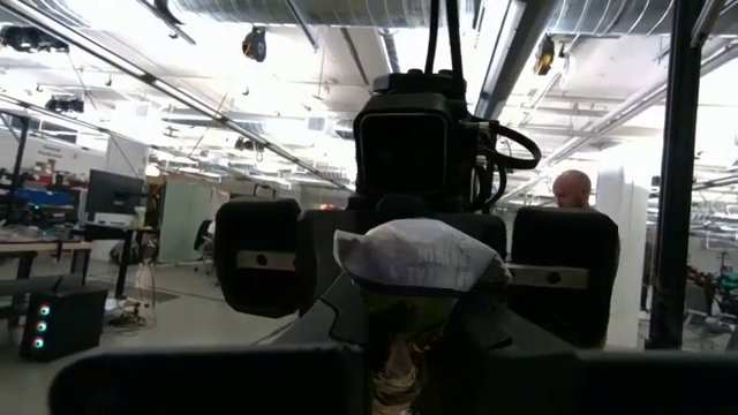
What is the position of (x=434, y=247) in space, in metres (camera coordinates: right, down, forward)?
(0.014, 0.008, 0.084)

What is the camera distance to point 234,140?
19.082ft

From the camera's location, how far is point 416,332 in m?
0.09

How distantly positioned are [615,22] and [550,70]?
112.3cm

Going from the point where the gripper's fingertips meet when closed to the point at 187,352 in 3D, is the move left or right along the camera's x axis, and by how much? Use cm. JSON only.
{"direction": "left", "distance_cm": 2.7}

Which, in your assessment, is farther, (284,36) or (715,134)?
(715,134)

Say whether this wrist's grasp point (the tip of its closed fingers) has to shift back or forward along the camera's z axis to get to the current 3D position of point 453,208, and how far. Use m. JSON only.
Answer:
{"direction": "forward", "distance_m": 0.093}

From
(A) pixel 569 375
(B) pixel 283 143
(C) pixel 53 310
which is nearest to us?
(A) pixel 569 375

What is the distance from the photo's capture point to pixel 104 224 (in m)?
4.03

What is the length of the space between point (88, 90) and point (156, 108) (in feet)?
2.84

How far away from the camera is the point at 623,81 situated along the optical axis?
155.81 inches

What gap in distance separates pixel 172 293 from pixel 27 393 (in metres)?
3.01

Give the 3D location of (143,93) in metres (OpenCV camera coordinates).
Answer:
(-3.112, -1.599, 5.055)

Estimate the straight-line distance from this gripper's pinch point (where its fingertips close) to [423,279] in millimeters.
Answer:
28

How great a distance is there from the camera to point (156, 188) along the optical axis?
17.978 ft

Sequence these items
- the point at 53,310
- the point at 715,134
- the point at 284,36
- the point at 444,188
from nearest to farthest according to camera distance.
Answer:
1. the point at 444,188
2. the point at 53,310
3. the point at 284,36
4. the point at 715,134

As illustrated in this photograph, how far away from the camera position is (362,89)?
4644 mm

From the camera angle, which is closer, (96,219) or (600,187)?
(96,219)

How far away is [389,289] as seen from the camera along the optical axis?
84 mm

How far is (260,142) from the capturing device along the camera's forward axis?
18.652ft

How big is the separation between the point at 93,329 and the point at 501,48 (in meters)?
4.19

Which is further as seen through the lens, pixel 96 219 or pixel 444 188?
pixel 96 219

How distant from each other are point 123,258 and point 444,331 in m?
5.53

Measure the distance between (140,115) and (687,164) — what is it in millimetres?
6241

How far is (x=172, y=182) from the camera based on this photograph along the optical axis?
565.4 cm

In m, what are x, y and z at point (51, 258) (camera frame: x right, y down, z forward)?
(-3.128, 0.469, 3.608)

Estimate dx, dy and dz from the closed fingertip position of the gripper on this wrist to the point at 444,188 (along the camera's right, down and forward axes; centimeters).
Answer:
(2.8, -3.1, 8.8)
